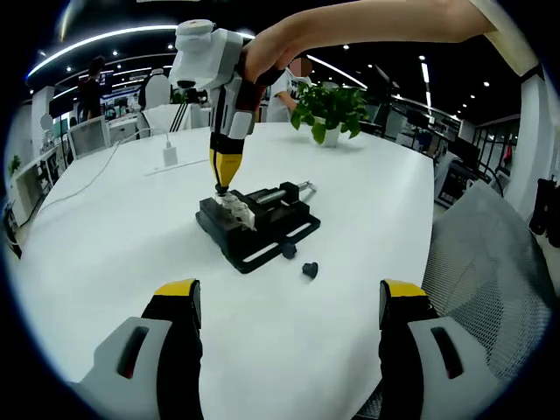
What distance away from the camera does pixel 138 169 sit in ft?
1.34

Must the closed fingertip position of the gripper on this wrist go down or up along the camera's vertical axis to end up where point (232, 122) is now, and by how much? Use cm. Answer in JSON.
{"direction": "up", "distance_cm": 14.1}

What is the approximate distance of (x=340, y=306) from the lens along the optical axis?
16.8cm

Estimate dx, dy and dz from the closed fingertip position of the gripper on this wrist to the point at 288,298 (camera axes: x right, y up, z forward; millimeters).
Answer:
(-2, -39, 58)

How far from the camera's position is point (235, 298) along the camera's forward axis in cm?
16.5

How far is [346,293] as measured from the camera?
0.601ft

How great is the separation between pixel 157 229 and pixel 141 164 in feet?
1.19

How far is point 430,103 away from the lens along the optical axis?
152.76 inches

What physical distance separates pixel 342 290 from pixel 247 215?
0.14 meters

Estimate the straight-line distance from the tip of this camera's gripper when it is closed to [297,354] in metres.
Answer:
0.07

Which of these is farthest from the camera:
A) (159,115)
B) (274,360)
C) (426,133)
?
(426,133)

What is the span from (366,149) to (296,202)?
32.62 inches

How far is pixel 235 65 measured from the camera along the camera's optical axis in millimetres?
143

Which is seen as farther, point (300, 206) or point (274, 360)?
point (300, 206)

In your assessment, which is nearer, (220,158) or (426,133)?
(220,158)

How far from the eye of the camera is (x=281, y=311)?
0.523ft

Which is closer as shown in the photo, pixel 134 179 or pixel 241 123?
pixel 241 123

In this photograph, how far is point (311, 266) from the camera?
0.650ft

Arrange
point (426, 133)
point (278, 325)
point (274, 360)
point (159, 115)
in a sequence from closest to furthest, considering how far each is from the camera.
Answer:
point (274, 360) → point (278, 325) → point (159, 115) → point (426, 133)

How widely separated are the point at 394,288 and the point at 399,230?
25.8cm

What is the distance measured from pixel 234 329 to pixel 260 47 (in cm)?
27.5

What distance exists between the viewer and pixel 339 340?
0.13 m

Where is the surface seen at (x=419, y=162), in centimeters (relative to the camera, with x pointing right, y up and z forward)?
(90.1, 28.2, 100.0)

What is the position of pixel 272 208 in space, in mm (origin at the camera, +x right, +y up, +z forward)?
(-21, -7, 272)

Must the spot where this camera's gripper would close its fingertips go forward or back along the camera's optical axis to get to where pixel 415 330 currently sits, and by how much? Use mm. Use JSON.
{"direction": "back", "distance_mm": 64}

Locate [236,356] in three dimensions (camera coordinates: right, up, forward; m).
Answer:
(-0.042, -0.129, 0.112)

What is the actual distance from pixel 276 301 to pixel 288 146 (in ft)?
2.08
